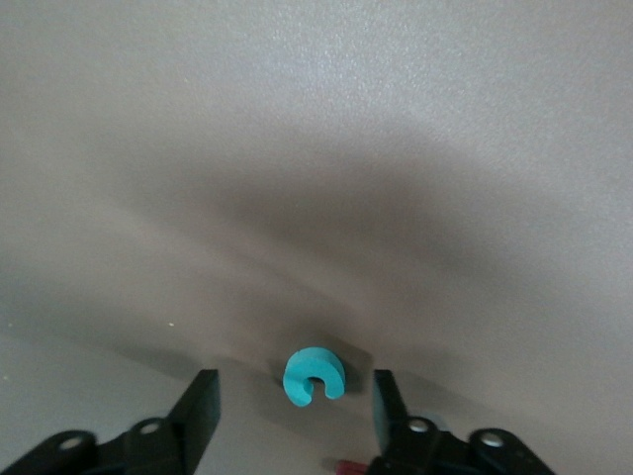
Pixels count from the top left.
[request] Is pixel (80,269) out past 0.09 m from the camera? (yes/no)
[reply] yes
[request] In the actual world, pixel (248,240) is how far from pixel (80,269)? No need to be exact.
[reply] They're about 0.07 m apart.
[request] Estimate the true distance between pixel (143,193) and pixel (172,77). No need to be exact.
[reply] It comes to 0.04 m.
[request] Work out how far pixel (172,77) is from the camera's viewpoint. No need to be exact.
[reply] About 0.13 m from the camera.
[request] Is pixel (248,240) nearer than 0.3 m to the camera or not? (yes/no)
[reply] yes
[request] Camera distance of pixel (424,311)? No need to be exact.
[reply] Around 0.15 m.
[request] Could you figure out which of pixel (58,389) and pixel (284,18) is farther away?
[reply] Pixel (58,389), by depth.
